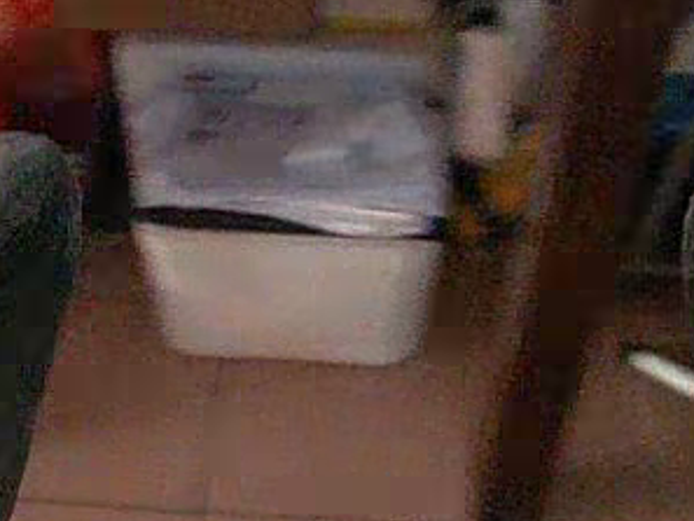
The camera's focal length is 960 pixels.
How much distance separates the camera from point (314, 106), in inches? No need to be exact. 40 in
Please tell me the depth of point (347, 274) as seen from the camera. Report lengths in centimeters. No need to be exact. 99 cm
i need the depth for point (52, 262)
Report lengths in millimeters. 92 mm
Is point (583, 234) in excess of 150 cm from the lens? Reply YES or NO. NO
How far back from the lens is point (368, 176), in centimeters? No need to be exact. 95 cm
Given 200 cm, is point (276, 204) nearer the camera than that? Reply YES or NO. YES
